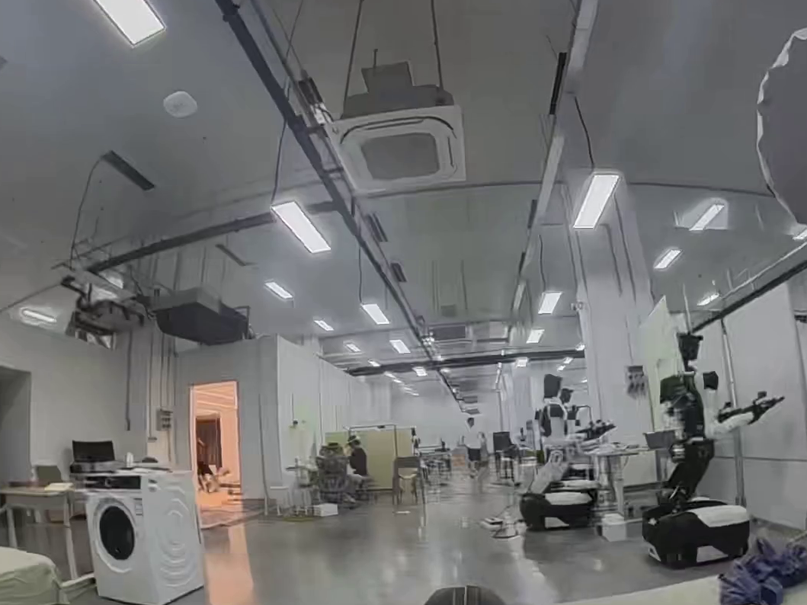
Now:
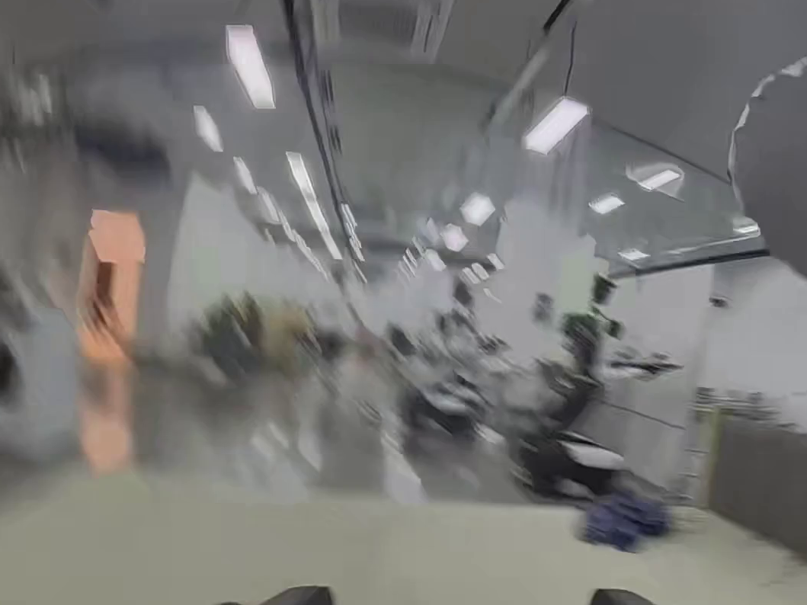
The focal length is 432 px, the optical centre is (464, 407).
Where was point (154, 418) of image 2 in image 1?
[277, 562]
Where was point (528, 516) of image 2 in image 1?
[665, 596]
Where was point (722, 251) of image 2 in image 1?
[789, 266]
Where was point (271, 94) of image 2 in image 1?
[324, 239]
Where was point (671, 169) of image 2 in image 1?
[715, 203]
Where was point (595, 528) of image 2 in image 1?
[734, 592]
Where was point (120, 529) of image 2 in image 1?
out of view
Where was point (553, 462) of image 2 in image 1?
[685, 532]
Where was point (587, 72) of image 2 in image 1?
[606, 140]
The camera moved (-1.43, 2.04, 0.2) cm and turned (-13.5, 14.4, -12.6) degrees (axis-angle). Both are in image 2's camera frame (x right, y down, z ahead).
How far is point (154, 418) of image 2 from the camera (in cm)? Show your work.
In image 1: (277, 562)
Lens distortion: too large to triangulate
Depth ≈ 342.7 cm
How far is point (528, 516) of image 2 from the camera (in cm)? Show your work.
In image 1: (665, 596)
Lens distortion: too large to triangulate
Depth ≈ 120.2 cm
